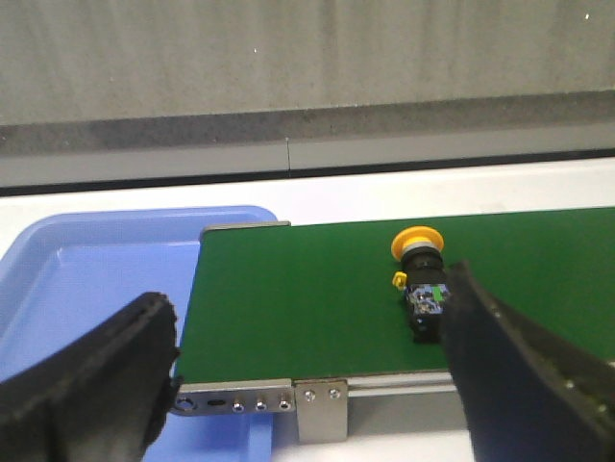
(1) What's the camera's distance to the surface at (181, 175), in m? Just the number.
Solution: 0.593
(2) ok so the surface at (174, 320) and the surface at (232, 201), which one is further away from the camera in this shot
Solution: surface at (232, 201)
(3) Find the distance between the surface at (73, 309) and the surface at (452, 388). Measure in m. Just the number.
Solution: 0.337
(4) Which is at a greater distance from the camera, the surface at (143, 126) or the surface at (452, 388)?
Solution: surface at (143, 126)
